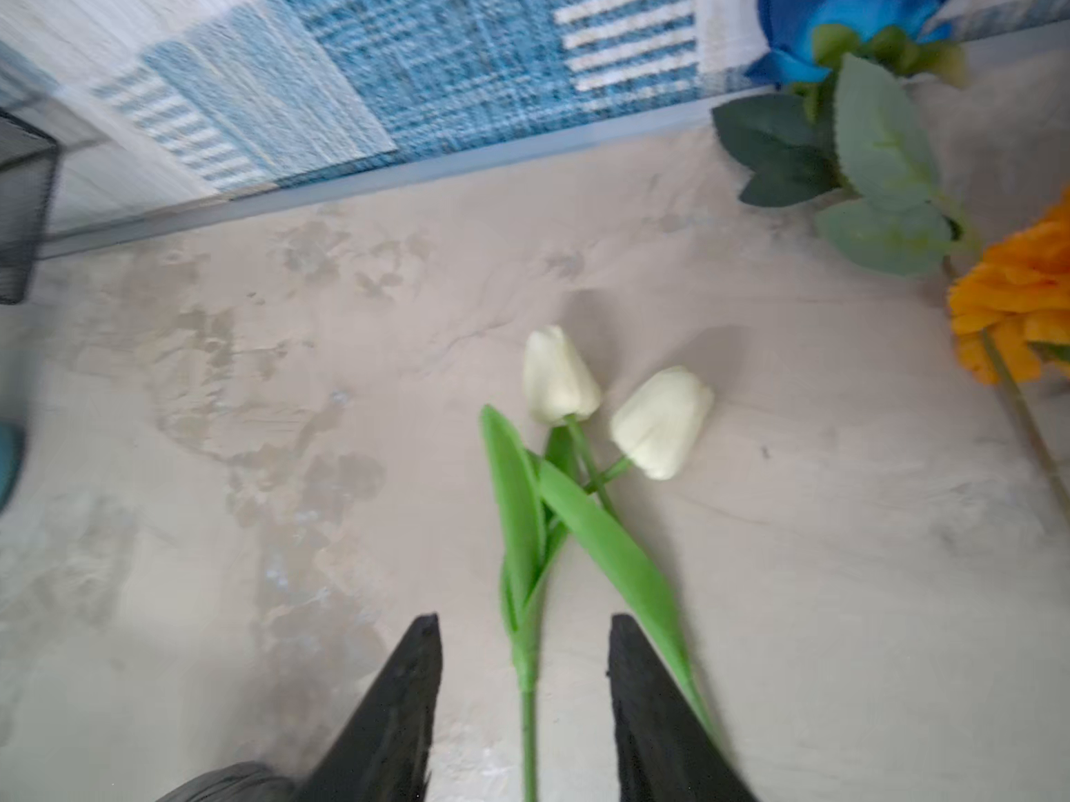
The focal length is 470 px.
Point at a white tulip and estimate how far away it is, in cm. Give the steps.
Location: (657, 420)
Edge pixels: (631, 459), (701, 382)
Size in the image = sqrt((701 - 631)^2 + (459 - 382)^2) = 104 px
Physical size: about 4.1 cm
Distance = focal length * physical size / size in the image = 470 * 4.1 / 104 = 18.5 cm
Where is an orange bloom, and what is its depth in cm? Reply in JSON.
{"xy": [1029, 294], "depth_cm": 14.4}
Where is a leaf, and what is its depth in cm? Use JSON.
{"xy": [891, 243], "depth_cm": 17.4}
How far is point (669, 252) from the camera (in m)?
0.23
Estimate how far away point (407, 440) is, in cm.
26.6
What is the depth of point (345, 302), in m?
0.31
